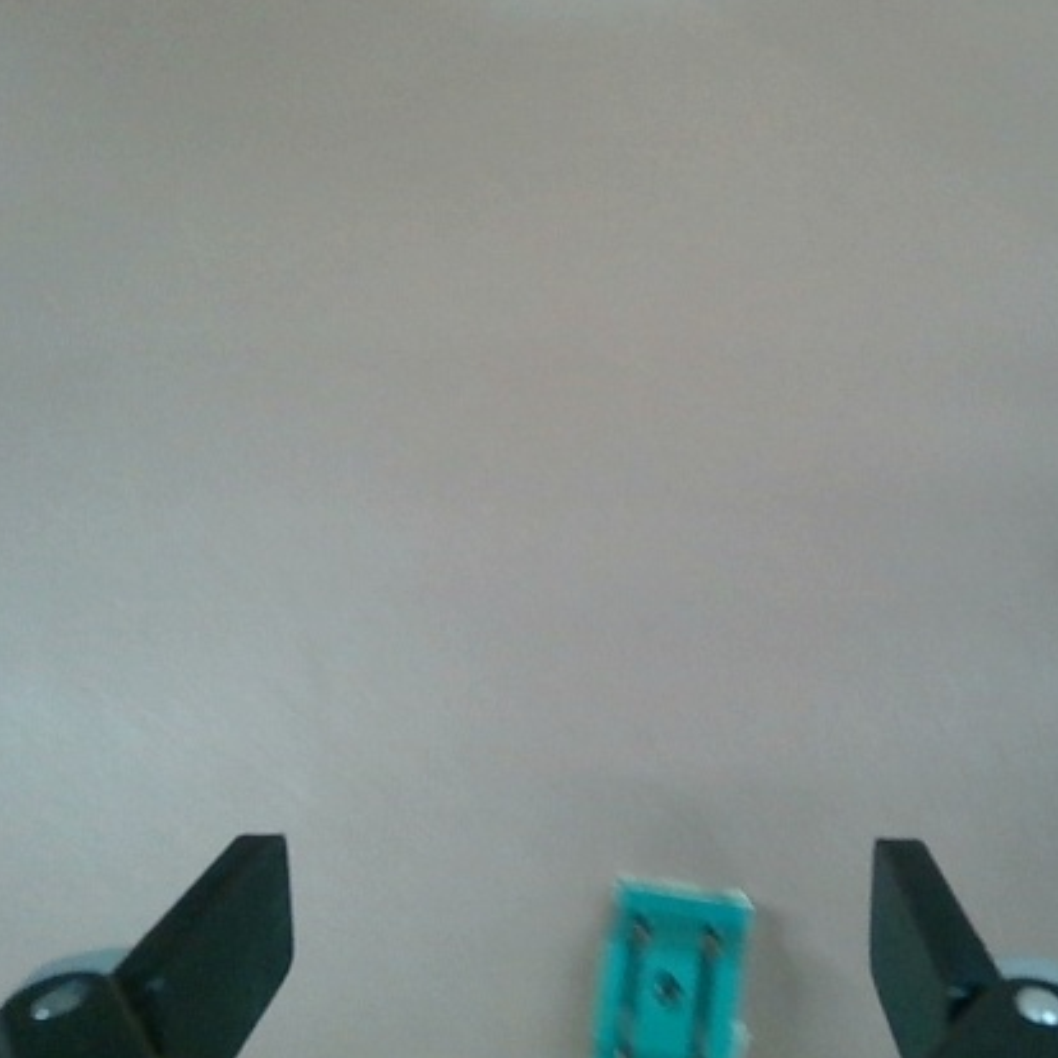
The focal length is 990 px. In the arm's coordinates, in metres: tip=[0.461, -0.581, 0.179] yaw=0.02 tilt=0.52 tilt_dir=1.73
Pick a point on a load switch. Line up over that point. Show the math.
Load switch: pixel (673, 1013)
Spot straight below the gripper: (649, 924)
Gap right in the picture ≈ 0.007 m
Gap up in the picture ≈ -0.024 m
Picture right, in the arm's axes = (cos(yaw), sin(yaw)) = (cos(0.02), sin(0.02)) = (1.000, 0.020)
Picture up, in the arm's axes = (-sin(yaw), cos(yaw)) = (-0.020, 1.000)
Move = gap right · picture right + gap up · picture up = 0.007 · (1.000, 0.020) + (-0.024) · (-0.020, 1.000) = (0.007, -0.024) m
Goal = tip + move = (0.461, -0.581) + (0.007, -0.024) = (0.468, -0.605) m
Length of the move = √(0.007² + (-0.024)²) = 0.025 m
Lined up to begin with (within 0.02 m)? 0.025 ≥ 0.02, so no
